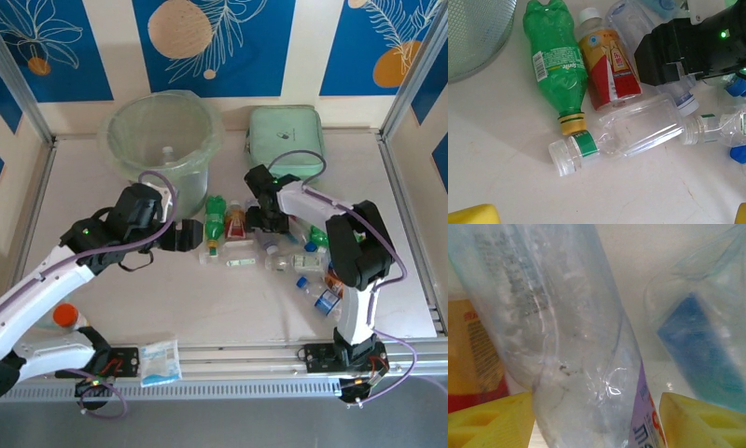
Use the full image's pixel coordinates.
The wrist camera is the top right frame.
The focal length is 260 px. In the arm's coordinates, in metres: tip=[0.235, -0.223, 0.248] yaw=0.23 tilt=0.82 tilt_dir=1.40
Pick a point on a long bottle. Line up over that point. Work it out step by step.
Long bottle: at (632, 130)
Where the gripper would land: (539, 204)
Error right in the picture ≈ 0.096 m
Error up in the picture ≈ 0.083 m
Picture right, in the arm's axes = (cos(yaw), sin(yaw)) = (cos(0.23), sin(0.23)) = (0.974, 0.228)
Picture up, in the arm's axes = (-sin(yaw), cos(yaw)) = (-0.228, 0.974)
Move = error right × picture right + error up × picture up = 0.096 × (0.974, 0.228) + 0.083 × (-0.228, 0.974) = (0.075, 0.103) m
Goal = tip + move = (0.235, -0.223) + (0.075, 0.103) = (0.310, -0.120) m
Length of the move = √(0.075² + 0.103²) = 0.127 m
Lined up before moving (within 0.02 m)? 0.127 ≥ 0.02, so no
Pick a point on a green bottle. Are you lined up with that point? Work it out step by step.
Green bottle: at (556, 61)
Where the gripper would land: (539, 204)
Error right in the picture ≈ 0.001 m
Error up in the picture ≈ 0.152 m
Picture right, in the arm's axes = (cos(yaw), sin(yaw)) = (cos(0.23), sin(0.23)) = (0.974, 0.228)
Picture up, in the arm's axes = (-sin(yaw), cos(yaw)) = (-0.228, 0.974)
Move = error right × picture right + error up × picture up = 0.001 × (0.974, 0.228) + 0.152 × (-0.228, 0.974) = (-0.034, 0.148) m
Goal = tip + move = (0.235, -0.223) + (-0.034, 0.148) = (0.201, -0.075) m
Length of the move = √((-0.034)² + 0.148²) = 0.152 m
Lined up (within 0.02 m)? 0.152 ≥ 0.02, so no
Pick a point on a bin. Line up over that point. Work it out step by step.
Bin: at (453, 15)
Where the gripper would land: (539, 204)
Error right in the picture ≈ -0.087 m
Error up in the picture ≈ 0.138 m
Picture right, in the arm's axes = (cos(yaw), sin(yaw)) = (cos(0.23), sin(0.23)) = (0.974, 0.228)
Picture up, in the arm's axes = (-sin(yaw), cos(yaw)) = (-0.228, 0.974)
Move = error right × picture right + error up × picture up = -0.087 × (0.974, 0.228) + 0.138 × (-0.228, 0.974) = (-0.116, 0.115) m
Goal = tip + move = (0.235, -0.223) + (-0.116, 0.115) = (0.119, -0.108) m
Length of the move = √((-0.116)² + 0.115²) = 0.163 m
Lined up before moving (within 0.02 m)? 0.163 ≥ 0.02, so no
